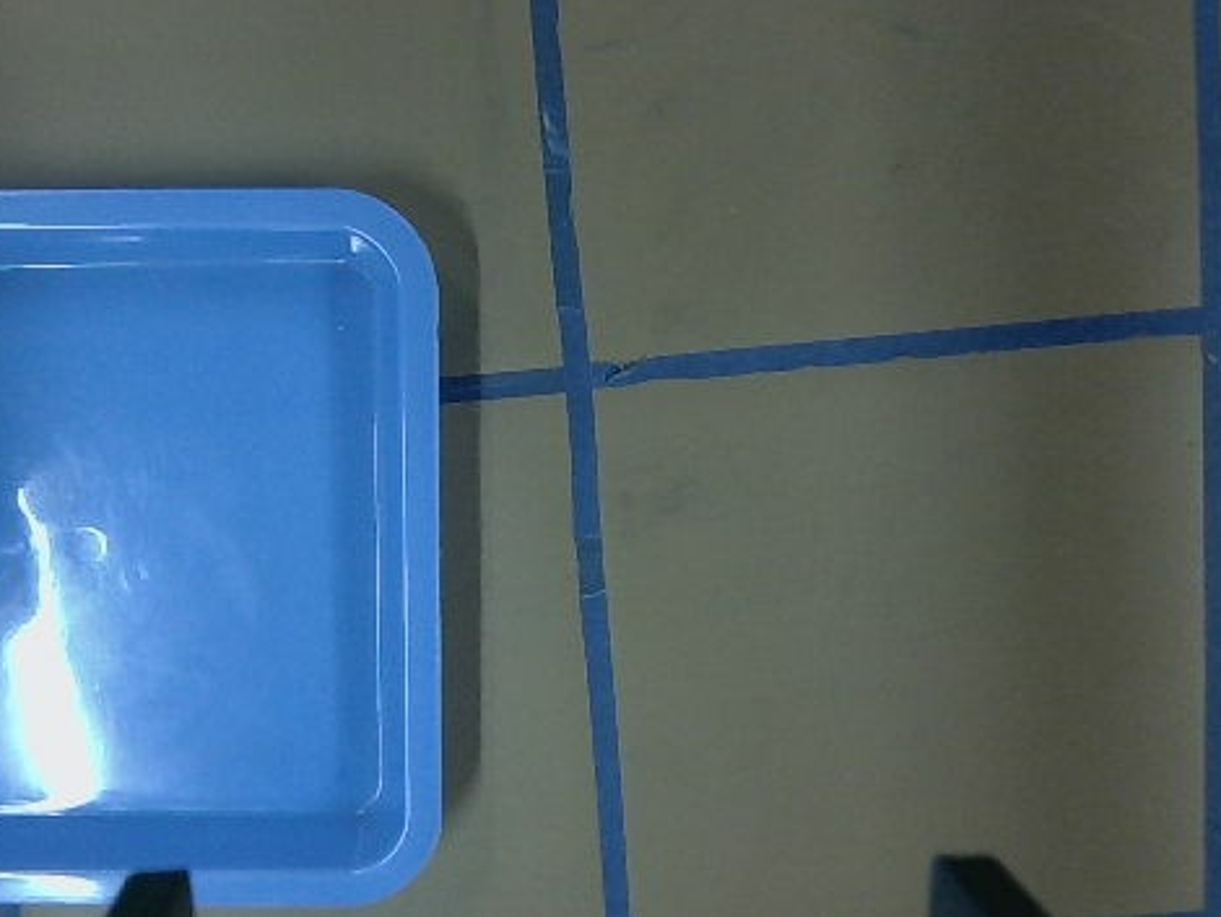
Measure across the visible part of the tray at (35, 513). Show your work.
True span ≈ 26.3 cm
Opposite edges: (35, 193), (35, 900)
Apparent span = 900 - 193 = 707 px
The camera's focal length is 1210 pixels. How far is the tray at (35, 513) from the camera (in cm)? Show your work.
Depth = focal length · true span / apparent span = 1210 · 26.3 / 707 = 45.0 cm
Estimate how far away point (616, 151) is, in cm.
44.5
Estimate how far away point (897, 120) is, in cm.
44.1
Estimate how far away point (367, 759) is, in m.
0.479
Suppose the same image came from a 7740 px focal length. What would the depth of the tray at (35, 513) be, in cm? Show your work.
Depth = focal length · true span / apparent span = 7740 · 26.3 / 707 = 287.9 cm
